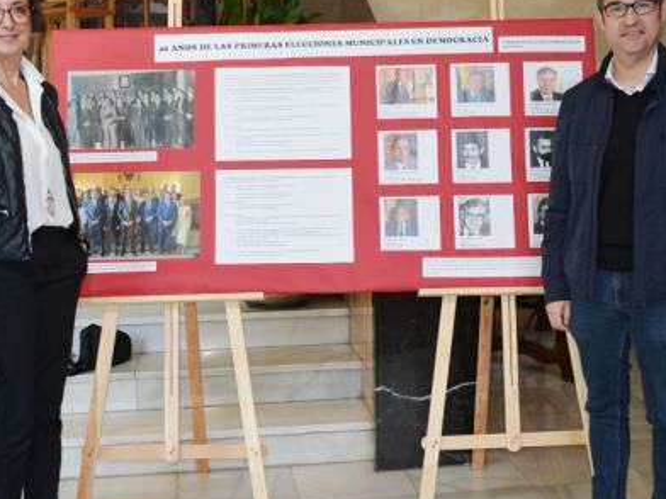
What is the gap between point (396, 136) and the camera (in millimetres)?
2853

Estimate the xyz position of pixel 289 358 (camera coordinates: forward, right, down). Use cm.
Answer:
(415, -19, 49)

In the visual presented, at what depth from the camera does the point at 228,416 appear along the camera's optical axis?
383cm

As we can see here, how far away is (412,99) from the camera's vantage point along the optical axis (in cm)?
286

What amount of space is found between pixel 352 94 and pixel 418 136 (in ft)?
0.80

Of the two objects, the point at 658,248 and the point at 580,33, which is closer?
the point at 658,248

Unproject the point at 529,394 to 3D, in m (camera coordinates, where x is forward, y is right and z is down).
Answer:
(4.51, 0.96, 0.71)

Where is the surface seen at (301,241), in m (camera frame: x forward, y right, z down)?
(2.82, -0.10, -0.02)

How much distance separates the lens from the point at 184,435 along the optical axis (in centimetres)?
373

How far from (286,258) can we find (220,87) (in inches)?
22.3

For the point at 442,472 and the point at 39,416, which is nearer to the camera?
the point at 39,416

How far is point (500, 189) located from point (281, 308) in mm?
1845

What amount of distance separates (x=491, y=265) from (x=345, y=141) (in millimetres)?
591

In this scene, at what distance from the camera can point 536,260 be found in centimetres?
286

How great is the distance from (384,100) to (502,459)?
5.39ft

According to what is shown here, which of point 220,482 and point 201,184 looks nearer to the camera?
point 201,184

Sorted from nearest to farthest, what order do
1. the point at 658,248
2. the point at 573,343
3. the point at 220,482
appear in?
1. the point at 658,248
2. the point at 573,343
3. the point at 220,482

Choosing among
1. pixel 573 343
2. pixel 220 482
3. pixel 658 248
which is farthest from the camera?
pixel 220 482

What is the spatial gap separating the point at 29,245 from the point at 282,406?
5.90 feet

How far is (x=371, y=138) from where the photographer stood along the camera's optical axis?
2848 millimetres

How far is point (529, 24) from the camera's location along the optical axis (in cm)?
291

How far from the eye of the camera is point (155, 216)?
2809 millimetres

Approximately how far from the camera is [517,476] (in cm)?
354
